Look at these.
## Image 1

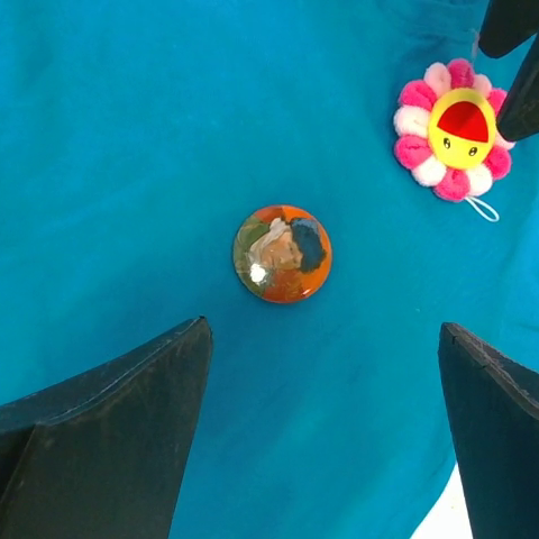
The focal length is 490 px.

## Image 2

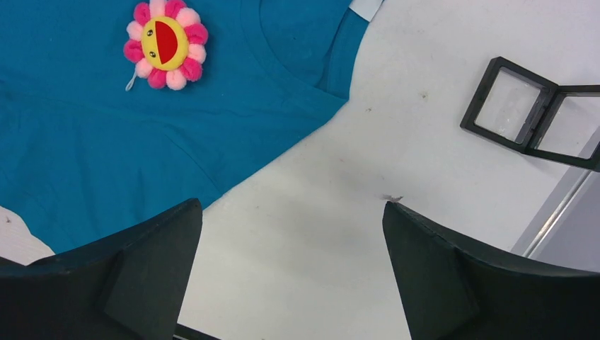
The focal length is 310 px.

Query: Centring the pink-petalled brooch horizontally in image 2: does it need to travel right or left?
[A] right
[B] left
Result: A
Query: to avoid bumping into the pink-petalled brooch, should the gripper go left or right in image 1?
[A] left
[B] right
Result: A
